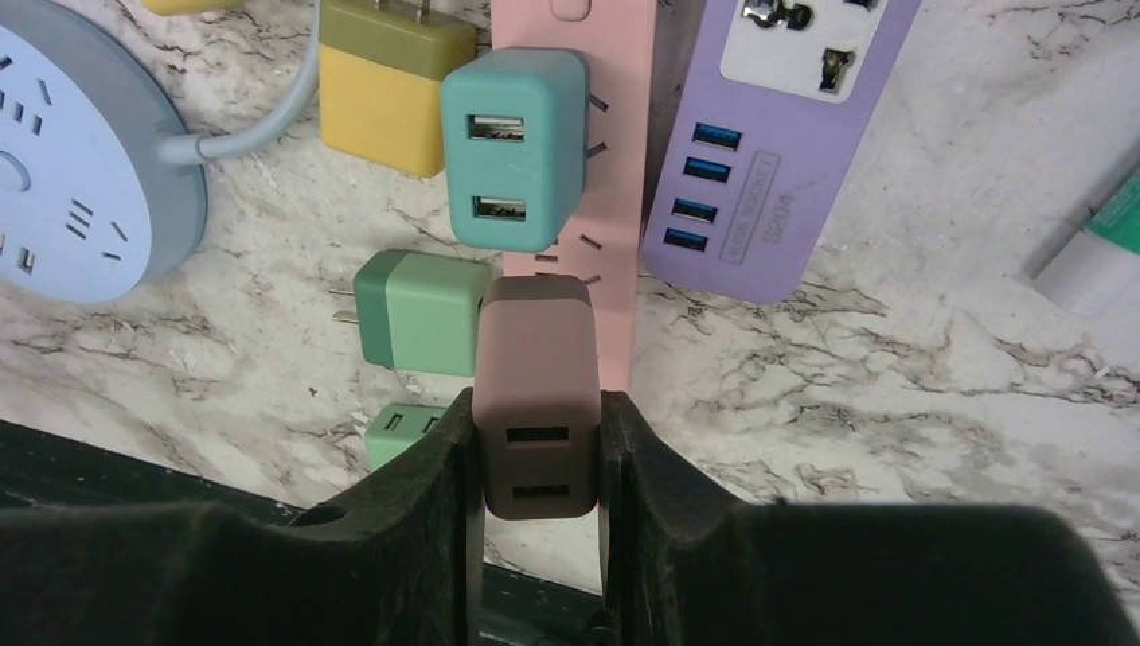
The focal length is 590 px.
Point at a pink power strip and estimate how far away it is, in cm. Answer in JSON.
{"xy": [604, 30], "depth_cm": 15.0}
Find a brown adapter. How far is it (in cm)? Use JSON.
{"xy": [535, 397], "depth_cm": 11.5}
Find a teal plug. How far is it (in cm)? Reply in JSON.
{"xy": [516, 94], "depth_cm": 11.8}
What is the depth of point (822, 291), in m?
0.207
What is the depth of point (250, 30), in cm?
19.4
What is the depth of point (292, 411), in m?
0.287
